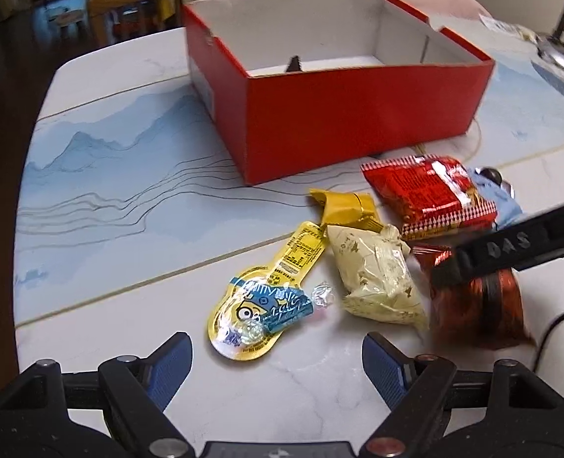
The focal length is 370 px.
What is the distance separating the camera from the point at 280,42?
0.443 meters

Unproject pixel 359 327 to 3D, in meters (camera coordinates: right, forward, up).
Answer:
(0.055, 0.249, -0.068)

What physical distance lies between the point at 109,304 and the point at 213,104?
21.7 centimetres

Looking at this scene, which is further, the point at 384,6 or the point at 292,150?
the point at 384,6

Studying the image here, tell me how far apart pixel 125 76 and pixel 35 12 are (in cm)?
409.5

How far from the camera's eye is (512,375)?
7.9 centimetres

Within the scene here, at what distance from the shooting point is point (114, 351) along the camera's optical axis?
0.741 feet

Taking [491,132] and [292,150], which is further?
[491,132]

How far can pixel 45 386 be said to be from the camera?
0.074 meters

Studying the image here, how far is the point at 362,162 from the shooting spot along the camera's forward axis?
0.357 meters

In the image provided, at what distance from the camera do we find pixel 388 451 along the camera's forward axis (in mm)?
56

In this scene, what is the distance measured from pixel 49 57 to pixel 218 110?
109.77 inches

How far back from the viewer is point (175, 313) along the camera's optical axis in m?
0.248

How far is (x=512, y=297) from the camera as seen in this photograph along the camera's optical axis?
0.205 meters

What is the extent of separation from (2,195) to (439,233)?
1736 millimetres

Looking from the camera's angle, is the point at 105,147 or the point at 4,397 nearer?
the point at 4,397

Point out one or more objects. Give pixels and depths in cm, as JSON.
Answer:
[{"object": "flat yellow-blue pack", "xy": [267, 301], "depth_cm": 24.6}, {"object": "red packet", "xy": [428, 196], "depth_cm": 28.9}, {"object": "red box", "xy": [356, 118], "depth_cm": 31.0}, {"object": "copper foil packet", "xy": [474, 311], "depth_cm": 20.6}]

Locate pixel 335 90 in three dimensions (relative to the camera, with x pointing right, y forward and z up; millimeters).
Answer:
(42, 273, 109)
